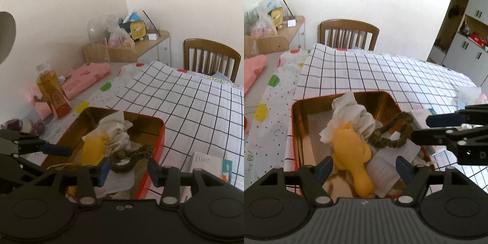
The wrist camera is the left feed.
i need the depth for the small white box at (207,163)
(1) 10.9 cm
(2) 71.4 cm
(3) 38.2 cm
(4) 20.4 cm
4
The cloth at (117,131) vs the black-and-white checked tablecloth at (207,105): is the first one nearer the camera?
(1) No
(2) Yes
2
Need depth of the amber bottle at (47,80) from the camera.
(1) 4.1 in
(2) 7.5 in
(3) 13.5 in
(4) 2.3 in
3
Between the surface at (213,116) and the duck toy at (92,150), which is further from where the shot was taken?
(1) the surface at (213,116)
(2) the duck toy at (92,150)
1
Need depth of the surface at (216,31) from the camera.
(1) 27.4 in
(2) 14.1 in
1
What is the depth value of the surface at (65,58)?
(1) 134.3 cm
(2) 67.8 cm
2
